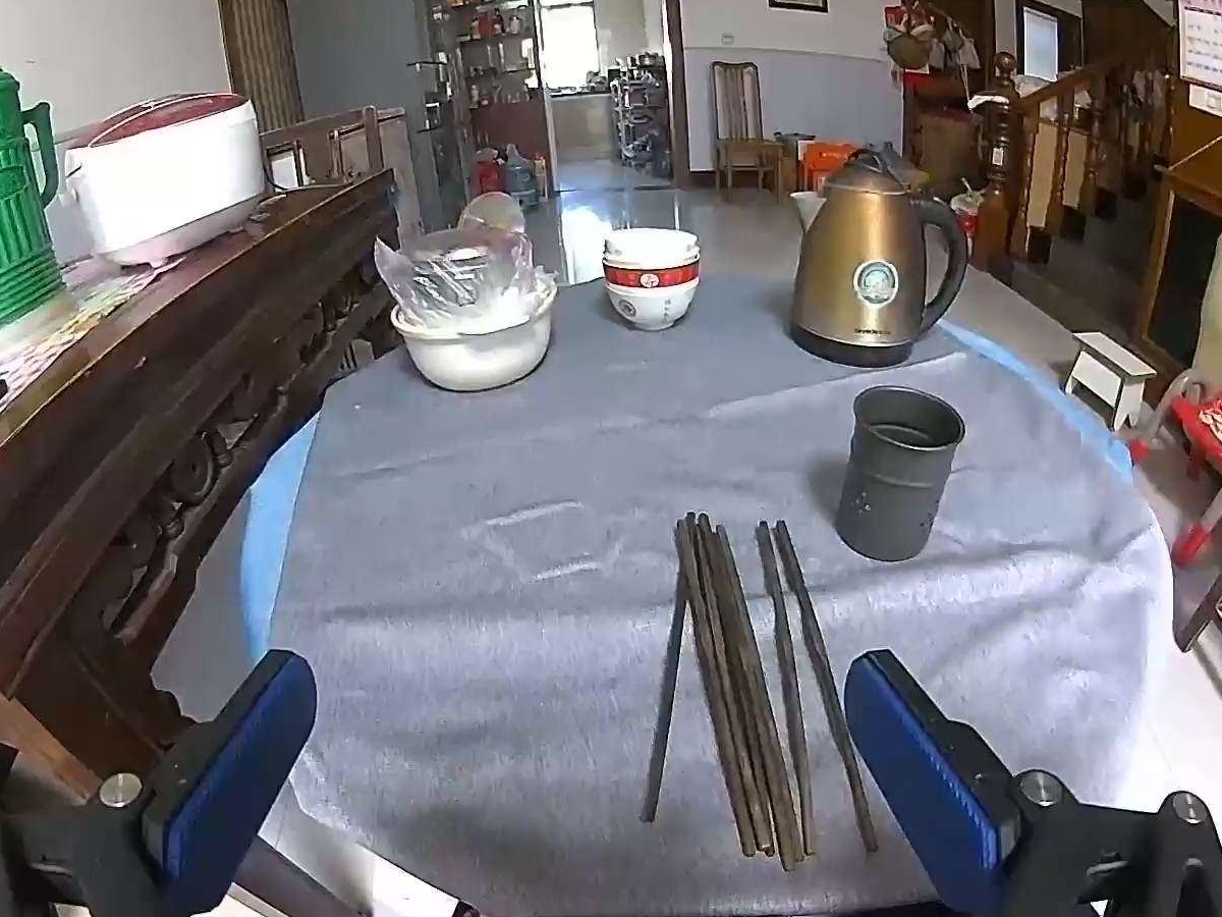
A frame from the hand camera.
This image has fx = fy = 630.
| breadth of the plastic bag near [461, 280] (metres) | 0.149 |
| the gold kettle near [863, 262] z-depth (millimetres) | 586 |
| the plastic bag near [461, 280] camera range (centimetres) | 58.5 |
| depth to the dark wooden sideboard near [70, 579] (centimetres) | 31.4 |
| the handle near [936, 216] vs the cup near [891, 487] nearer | cup |
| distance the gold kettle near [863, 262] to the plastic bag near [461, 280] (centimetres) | 41.7 |
